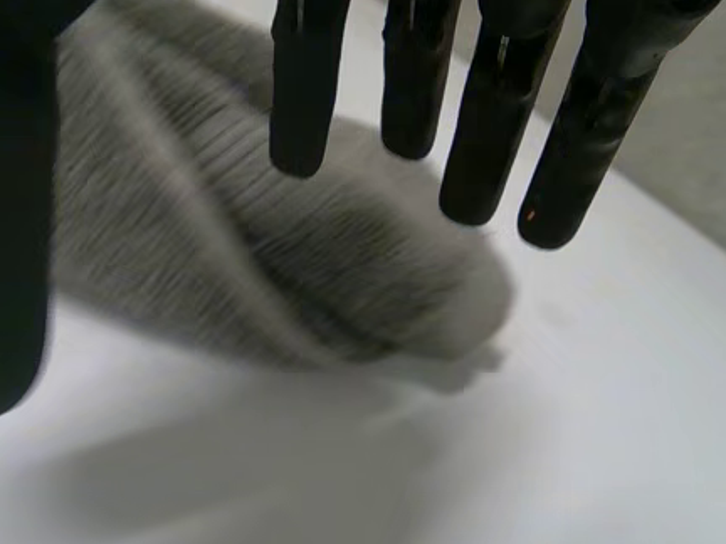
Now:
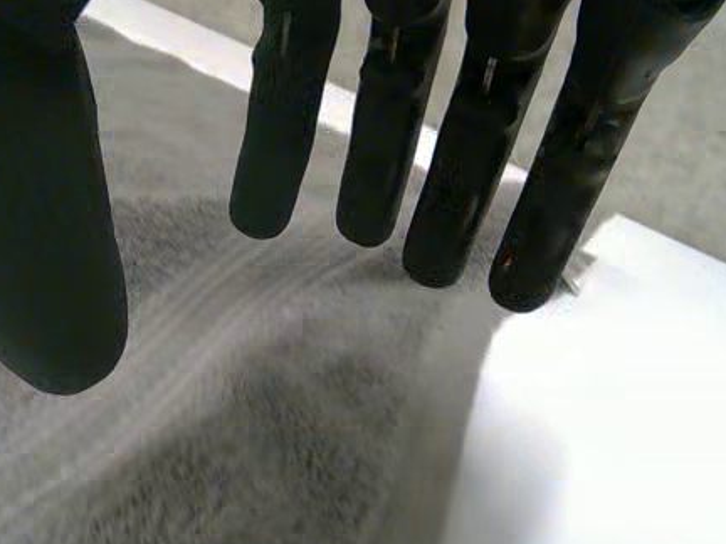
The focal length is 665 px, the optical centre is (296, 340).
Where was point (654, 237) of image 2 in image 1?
out of view
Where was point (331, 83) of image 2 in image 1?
hidden
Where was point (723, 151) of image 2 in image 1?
out of view
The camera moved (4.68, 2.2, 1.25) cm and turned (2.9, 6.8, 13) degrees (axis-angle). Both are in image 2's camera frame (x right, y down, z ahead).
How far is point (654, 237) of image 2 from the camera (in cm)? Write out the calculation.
In image 1: out of view, so can't triangulate
Estimated depth ≈ 53.2 cm
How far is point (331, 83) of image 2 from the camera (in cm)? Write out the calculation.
In image 1: hidden, so can't triangulate
Estimated depth ≈ 66.6 cm
